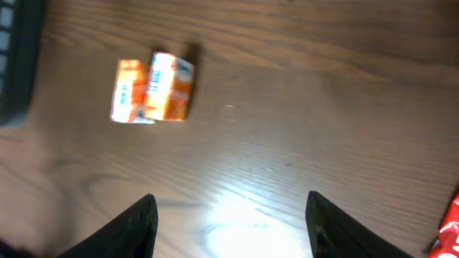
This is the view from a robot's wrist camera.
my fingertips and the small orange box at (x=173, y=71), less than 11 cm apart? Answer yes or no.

no

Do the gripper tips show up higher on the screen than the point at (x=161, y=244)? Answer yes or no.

Yes.

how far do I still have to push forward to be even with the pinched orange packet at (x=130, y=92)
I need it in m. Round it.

Looks like 0.19 m.

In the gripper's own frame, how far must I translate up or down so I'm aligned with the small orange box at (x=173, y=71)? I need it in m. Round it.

Move the gripper 0.02 m up.

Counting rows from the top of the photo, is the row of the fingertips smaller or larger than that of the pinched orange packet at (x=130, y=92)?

The row number is larger for the fingertips.

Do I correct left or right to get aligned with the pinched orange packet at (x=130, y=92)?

That's left.

